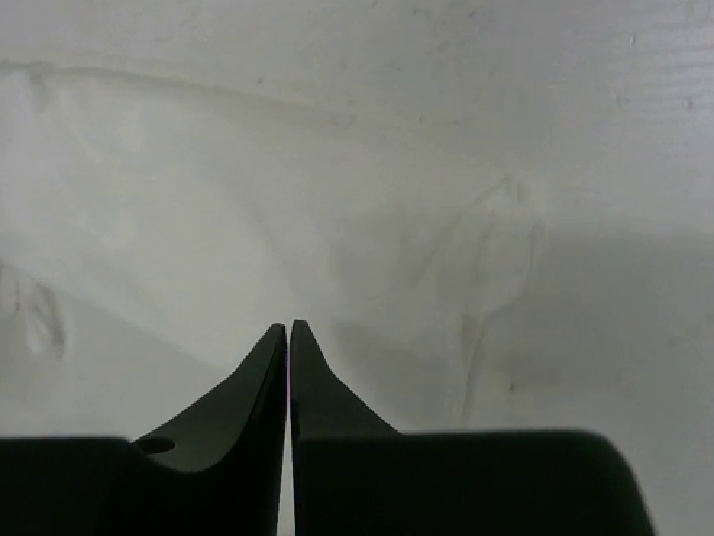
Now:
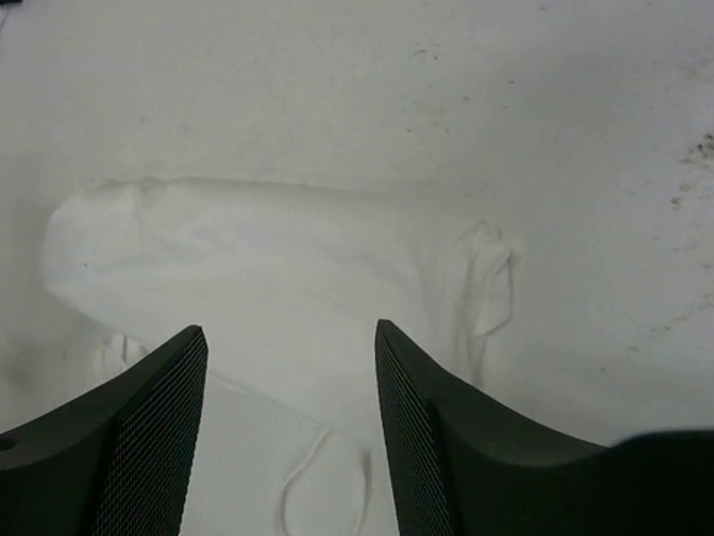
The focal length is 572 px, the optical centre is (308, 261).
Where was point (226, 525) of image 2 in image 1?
hidden
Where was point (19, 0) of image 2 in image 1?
out of view
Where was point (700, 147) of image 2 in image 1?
out of view
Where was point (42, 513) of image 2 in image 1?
on the gripper
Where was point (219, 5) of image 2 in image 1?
out of view
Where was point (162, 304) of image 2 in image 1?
[71, 236]
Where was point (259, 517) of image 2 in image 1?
hidden
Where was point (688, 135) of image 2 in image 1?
out of view
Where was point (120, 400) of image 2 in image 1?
on the gripper
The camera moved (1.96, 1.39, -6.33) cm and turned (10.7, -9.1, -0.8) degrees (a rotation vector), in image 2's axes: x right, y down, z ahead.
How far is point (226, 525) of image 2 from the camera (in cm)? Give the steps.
In image 1: hidden, so can't triangulate
Depth by eye ≈ 31.9 cm
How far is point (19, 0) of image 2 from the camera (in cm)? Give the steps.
In image 1: out of view, so can't triangulate
Depth by eye ≈ 57.4 cm
